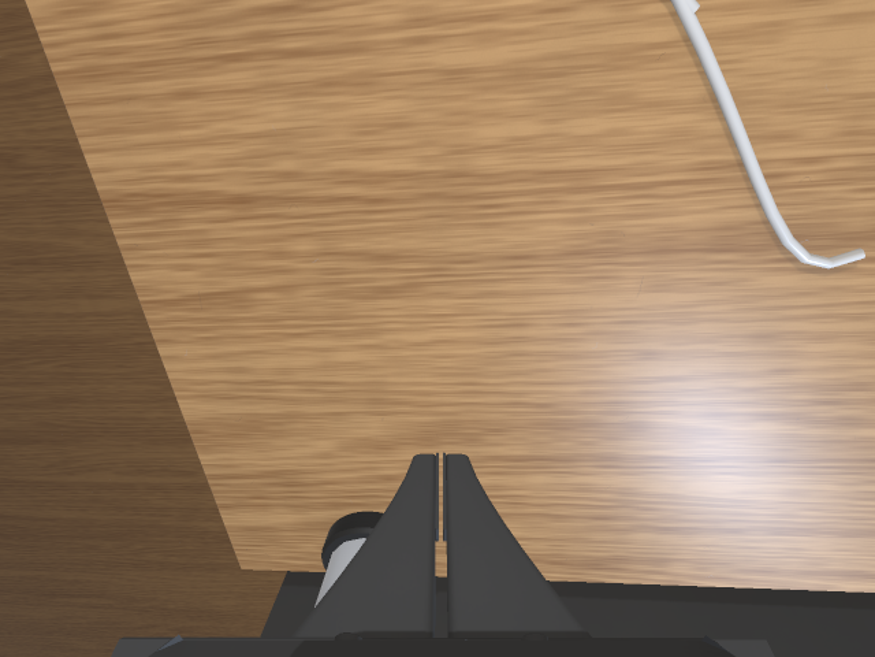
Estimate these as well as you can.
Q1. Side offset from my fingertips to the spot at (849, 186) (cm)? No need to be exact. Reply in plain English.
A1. To line the gripper up with the spot at (849, 186), it needs to move 23 centimetres to the right.

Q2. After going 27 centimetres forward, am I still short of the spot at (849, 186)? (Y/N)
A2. N

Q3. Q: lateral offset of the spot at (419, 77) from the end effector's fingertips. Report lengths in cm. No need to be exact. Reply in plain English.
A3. The arm's lateral step to align the jaws with the spot at (419, 77) is 1 centimetre to the left.

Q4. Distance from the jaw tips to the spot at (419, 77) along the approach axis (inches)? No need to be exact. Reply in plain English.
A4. The approach-axis offset between the TCP and the spot at (419, 77) is 8 inches.

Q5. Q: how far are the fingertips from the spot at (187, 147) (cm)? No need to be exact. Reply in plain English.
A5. The gap between the jaw tips and the spot at (187, 147) is about 25 centimetres.

